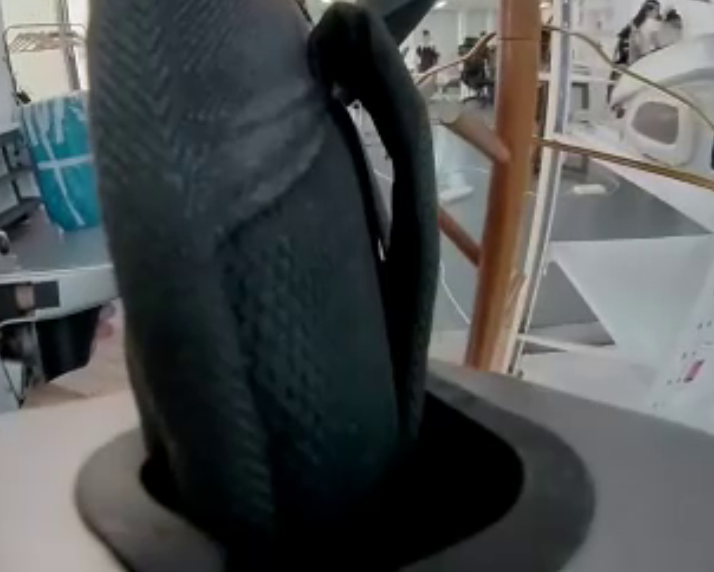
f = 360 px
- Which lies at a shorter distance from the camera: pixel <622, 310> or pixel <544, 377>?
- pixel <622, 310>
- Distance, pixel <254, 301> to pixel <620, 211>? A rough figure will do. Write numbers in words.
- eight feet
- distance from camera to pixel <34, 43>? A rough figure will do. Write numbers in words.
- six feet
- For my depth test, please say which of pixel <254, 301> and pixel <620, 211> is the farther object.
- pixel <620, 211>
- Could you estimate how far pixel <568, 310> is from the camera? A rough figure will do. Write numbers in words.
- four feet
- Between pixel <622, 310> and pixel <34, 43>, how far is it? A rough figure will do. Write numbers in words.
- fourteen feet
